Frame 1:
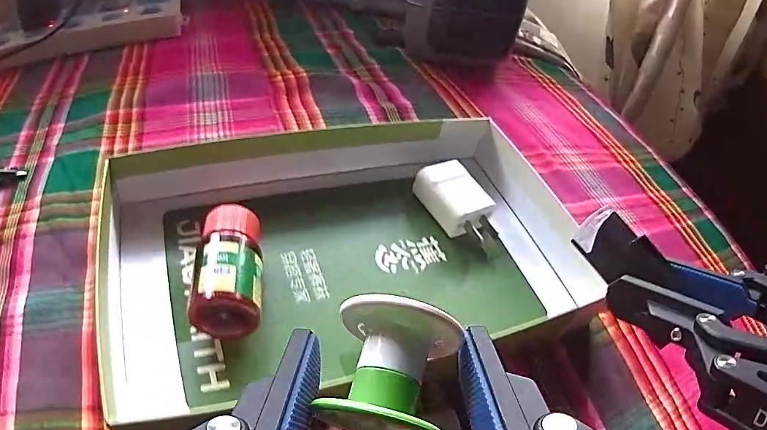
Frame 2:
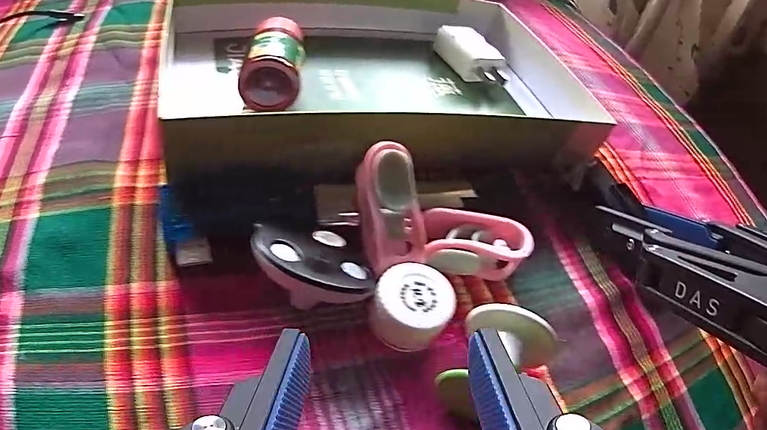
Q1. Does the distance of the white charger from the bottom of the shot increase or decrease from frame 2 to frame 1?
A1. decrease

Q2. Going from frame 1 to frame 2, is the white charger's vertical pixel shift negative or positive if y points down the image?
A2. negative

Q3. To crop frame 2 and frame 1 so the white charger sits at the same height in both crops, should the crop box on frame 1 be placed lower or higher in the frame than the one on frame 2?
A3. lower

